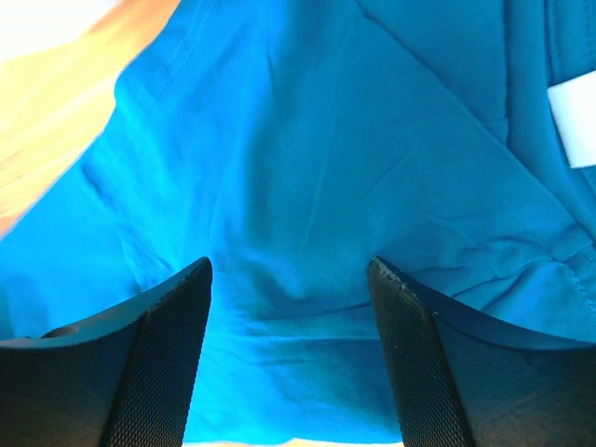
### Which way must you shift to be aligned with the white neck label at column 572, row 98: left or right?
Right

### Does the extended centerline of the gripper come within 0.03 m of the blue cloth at column 291, row 140? True or false?
False

